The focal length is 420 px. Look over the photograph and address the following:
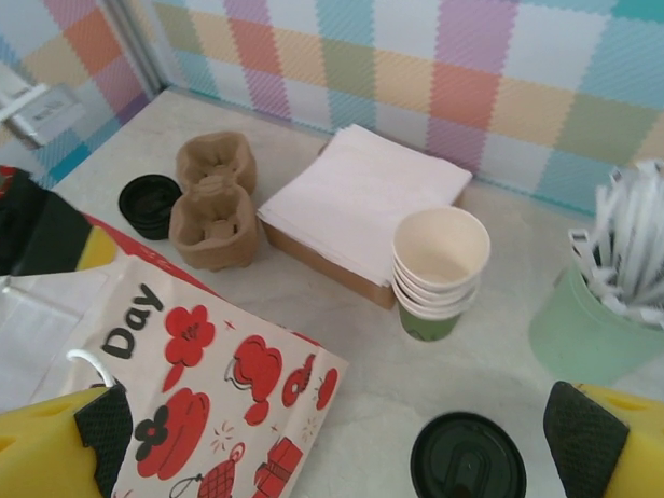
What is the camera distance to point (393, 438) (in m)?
0.458

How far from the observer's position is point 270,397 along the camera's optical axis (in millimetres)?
341

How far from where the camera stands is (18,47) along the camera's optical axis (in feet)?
2.196

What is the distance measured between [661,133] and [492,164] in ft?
0.674

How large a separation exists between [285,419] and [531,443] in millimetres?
267

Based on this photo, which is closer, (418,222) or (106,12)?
(418,222)

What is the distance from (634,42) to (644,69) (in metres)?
0.032

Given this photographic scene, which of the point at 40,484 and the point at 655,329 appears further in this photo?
the point at 655,329

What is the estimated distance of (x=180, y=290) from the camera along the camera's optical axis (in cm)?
26.0

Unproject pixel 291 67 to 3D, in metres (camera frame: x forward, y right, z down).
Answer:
(0.687, -0.066, -0.296)

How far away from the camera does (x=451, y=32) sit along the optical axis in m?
0.512

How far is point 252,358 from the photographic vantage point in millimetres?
317

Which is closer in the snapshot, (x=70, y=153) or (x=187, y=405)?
(x=187, y=405)

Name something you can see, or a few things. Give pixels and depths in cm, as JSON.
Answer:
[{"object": "coffee", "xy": [468, 458], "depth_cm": 33.6}, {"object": "loose black lid", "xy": [150, 202], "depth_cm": 63.4}]

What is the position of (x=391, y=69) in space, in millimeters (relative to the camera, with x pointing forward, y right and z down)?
(595, 84, -253)

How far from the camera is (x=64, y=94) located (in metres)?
0.276

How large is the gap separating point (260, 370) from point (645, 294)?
35.8cm

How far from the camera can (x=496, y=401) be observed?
468mm
